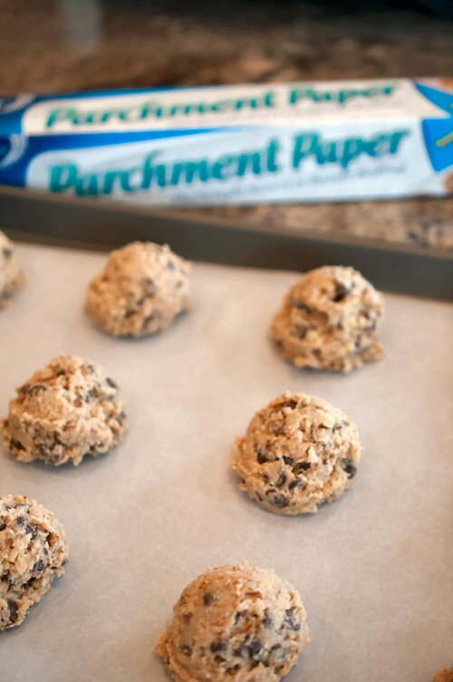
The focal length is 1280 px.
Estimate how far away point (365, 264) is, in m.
0.465
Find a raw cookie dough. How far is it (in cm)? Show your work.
Location: (297, 455)
Edge pixels: (241, 488), (352, 421)
Span in pixels = sqrt((352 - 241)**2 + (488 - 421)**2) = 130 px
Physical span ~ 4.1 cm
Distance from the camera = focal length * physical span / span in pixels = 1280 * 4.1 / 130 = 40.4 cm
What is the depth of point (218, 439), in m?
0.426
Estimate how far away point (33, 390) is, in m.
0.416
